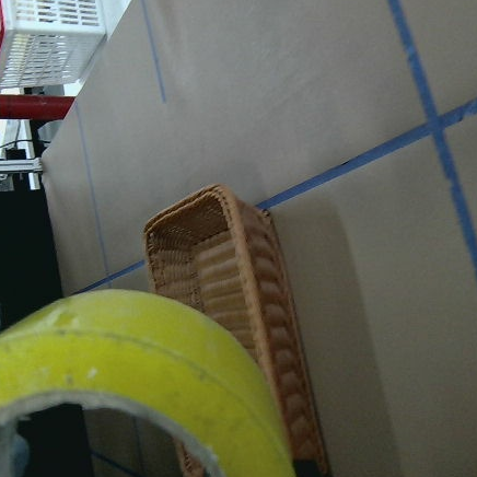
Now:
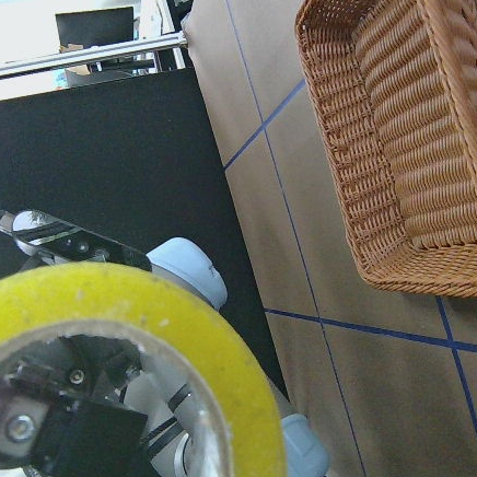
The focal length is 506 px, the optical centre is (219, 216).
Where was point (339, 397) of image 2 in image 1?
out of view
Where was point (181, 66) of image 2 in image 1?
[33, 187]
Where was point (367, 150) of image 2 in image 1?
hidden
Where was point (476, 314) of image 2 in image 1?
out of view
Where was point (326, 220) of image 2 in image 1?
hidden
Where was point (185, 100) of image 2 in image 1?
[31, 224]
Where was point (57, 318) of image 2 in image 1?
moved
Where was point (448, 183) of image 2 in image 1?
hidden
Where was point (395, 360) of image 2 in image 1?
out of view
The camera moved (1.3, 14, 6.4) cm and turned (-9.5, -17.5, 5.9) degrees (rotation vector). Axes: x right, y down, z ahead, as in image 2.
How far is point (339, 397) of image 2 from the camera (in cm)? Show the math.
Match in image 1: out of view, so can't triangulate
Depth: about 99.2 cm
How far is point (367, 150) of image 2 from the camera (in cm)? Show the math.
Match in image 1: hidden, so can't triangulate
Depth: about 60.8 cm
